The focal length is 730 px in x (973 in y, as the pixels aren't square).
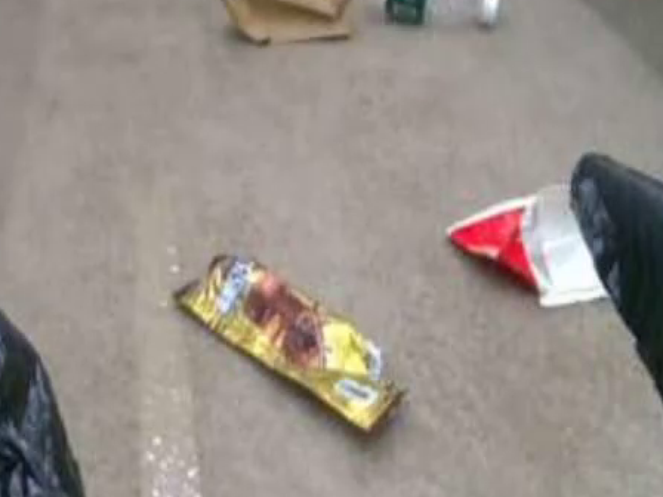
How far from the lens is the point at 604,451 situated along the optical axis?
22.04 inches

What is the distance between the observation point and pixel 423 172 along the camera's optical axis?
0.78 meters

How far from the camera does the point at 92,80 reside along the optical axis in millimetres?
891

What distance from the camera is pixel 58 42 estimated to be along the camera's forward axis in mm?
957

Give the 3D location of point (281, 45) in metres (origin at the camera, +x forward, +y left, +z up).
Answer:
(0.965, 0.069, 0.207)

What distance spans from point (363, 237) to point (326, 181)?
80 mm

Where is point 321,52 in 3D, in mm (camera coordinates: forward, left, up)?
(955, 16, 196)

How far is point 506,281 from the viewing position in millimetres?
674

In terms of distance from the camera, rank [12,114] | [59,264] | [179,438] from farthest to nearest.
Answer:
[12,114] → [59,264] → [179,438]

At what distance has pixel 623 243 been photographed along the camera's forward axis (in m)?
0.12

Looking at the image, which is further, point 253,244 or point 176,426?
point 253,244

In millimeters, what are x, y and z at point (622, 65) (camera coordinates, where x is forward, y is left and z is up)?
(948, -352, 172)

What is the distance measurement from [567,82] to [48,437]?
831mm

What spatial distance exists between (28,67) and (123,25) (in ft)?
0.49

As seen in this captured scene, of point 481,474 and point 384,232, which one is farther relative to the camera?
point 384,232

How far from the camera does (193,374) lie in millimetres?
581

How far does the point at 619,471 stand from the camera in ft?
1.80

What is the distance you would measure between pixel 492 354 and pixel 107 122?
0.48 meters

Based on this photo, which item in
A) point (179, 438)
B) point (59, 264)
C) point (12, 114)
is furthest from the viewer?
point (12, 114)

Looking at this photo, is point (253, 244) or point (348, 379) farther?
point (253, 244)

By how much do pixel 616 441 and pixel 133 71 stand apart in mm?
632

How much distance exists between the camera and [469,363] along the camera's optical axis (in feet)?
2.00

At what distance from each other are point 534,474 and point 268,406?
0.19m
